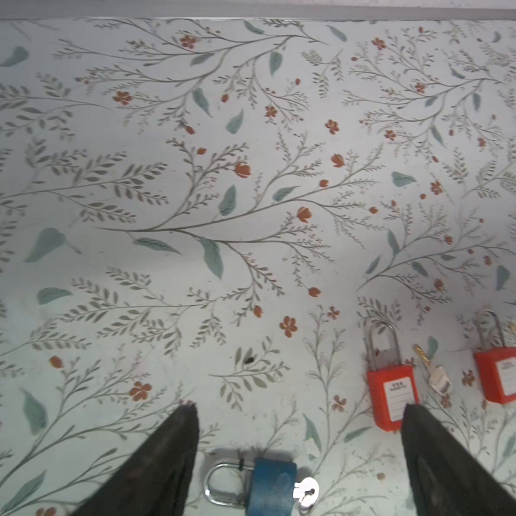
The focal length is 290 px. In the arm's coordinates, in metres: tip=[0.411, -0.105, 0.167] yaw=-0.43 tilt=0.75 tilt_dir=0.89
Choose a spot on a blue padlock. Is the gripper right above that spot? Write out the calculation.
Blue padlock: pixel (274, 491)
Spot straight below the gripper: (253, 369)
Error right in the image ≈ 0.019 m
Error up in the image ≈ -0.083 m
Image right, in the arm's axes = (cos(yaw), sin(yaw)) = (cos(-0.43), sin(-0.43)) = (0.909, -0.417)
Image up, in the arm's axes = (-sin(yaw), cos(yaw)) = (0.417, 0.909)
Move = error right · image right + error up · image up = 0.019 · (0.909, -0.417) + (-0.083) · (0.417, 0.909) = (-0.017, -0.083) m
Target = tip + move = (0.411, -0.105) + (-0.017, -0.083) = (0.394, -0.188) m
Distance to move = √((-0.017)² + (-0.083)²) = 0.085 m
Lined up (within 0.02 m)? 0.085 ≥ 0.02, so no
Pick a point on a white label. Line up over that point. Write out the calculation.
White label: pixel (509, 371)
Spot straight below the gripper: (253, 369)
Error right in the image ≈ 0.257 m
Error up in the image ≈ -0.007 m
Image right, in the arm's axes = (cos(yaw), sin(yaw)) = (cos(-0.43), sin(-0.43)) = (0.909, -0.417)
Image up, in the arm's axes = (-sin(yaw), cos(yaw)) = (0.417, 0.909)
Move = error right · image right + error up · image up = 0.257 · (0.909, -0.417) + (-0.007) · (0.417, 0.909) = (0.231, -0.114) m
Target = tip + move = (0.411, -0.105) + (0.231, -0.114) = (0.642, -0.219) m
Distance to move = √(0.231² + (-0.114)²) = 0.258 m
Already lined up (within 0.02 m)? 0.258 ≥ 0.02, so no
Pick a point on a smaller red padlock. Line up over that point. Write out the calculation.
Smaller red padlock: pixel (391, 384)
Spot straight below the gripper: (253, 369)
Error right in the image ≈ 0.122 m
Error up in the image ≈ -0.013 m
Image right, in the arm's axes = (cos(yaw), sin(yaw)) = (cos(-0.43), sin(-0.43)) = (0.909, -0.417)
Image up, in the arm's axes = (-sin(yaw), cos(yaw)) = (0.417, 0.909)
Move = error right · image right + error up · image up = 0.122 · (0.909, -0.417) + (-0.013) · (0.417, 0.909) = (0.105, -0.063) m
Target = tip + move = (0.411, -0.105) + (0.105, -0.063) = (0.516, -0.168) m
Distance to move = √(0.105² + (-0.063)²) = 0.122 m
Already lined up (within 0.02 m)? 0.122 ≥ 0.02, so no
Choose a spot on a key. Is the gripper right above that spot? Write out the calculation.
Key: pixel (437, 379)
Spot straight below the gripper: (253, 369)
Error right in the image ≈ 0.187 m
Error up in the image ≈ -0.013 m
Image right, in the arm's axes = (cos(yaw), sin(yaw)) = (cos(-0.43), sin(-0.43)) = (0.909, -0.417)
Image up, in the arm's axes = (-sin(yaw), cos(yaw)) = (0.417, 0.909)
Move = error right · image right + error up · image up = 0.187 · (0.909, -0.417) + (-0.013) · (0.417, 0.909) = (0.165, -0.090) m
Target = tip + move = (0.411, -0.105) + (0.165, -0.090) = (0.576, -0.195) m
Distance to move = √(0.165² + (-0.090)²) = 0.188 m
Lined up (within 0.02 m)? 0.188 ≥ 0.02, so no
